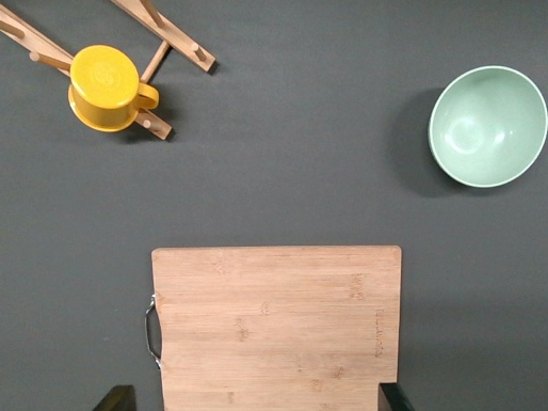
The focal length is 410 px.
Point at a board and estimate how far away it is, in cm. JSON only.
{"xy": [275, 329], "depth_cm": 56.6}
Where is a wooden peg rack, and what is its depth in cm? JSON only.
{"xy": [171, 42], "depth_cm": 48.9}
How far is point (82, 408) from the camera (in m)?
0.61
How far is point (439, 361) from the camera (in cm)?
57.9
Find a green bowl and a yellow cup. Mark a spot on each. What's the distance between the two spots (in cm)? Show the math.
Green bowl: at (487, 126), depth ~ 51.0 cm
Yellow cup: at (105, 88), depth ~ 42.5 cm
Difference in the image plane ~ 43.9 cm
Depth difference = 51.0 - 42.5 = 8.5 cm
Distance = sqrt(difference in the image plane**2 + depth difference**2) = sqrt(43.9**2 + 8.5**2) = 44.7 cm
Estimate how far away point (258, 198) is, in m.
0.55
